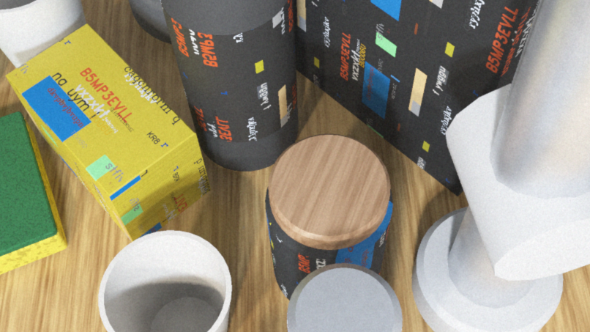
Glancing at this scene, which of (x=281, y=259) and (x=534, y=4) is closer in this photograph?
(x=534, y=4)

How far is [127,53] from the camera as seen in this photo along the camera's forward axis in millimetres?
584

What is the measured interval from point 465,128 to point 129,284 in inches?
8.45

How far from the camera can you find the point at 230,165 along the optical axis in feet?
1.713

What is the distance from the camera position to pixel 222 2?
1.230ft

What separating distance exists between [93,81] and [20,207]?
0.097 meters

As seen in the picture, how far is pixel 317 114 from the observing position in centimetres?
55.0

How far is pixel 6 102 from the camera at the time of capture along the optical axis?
56.3 cm

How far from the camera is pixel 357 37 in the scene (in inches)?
18.59

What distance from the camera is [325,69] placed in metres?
0.534

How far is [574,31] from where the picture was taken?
0.770ft

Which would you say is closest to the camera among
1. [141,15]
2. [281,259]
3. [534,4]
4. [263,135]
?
[534,4]

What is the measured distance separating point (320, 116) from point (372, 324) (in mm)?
244

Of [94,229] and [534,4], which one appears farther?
[94,229]

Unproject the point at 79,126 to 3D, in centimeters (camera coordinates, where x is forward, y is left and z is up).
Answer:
(45.9, 13.5, 2.5)

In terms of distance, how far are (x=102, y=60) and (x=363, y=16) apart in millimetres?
174

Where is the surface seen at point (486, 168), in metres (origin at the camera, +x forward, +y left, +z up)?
(0.338, -0.088, -0.001)
